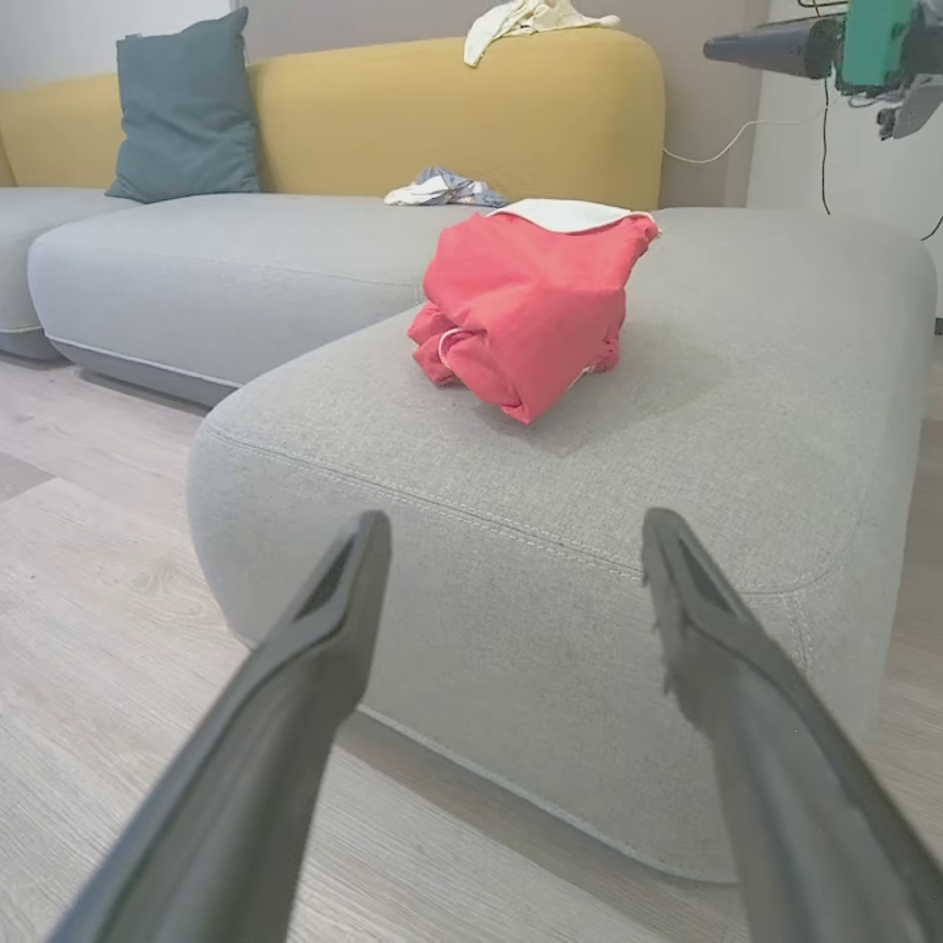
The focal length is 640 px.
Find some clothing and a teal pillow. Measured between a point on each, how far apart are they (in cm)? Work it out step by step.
Clothing: pixel (517, 322), depth ≈ 40.5 cm
Teal pillow: pixel (191, 119), depth ≈ 158.3 cm
Gap across the image ≈ 112.9 cm
Depth gap = 158.3 - 40.5 = 117.8 cm
Distance = √(gap across the image² + depth gap²) = √(112.9² + 117.8²) = 163.2 cm
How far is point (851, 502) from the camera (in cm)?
40.3
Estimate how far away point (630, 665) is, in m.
0.36
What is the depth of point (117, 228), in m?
1.30
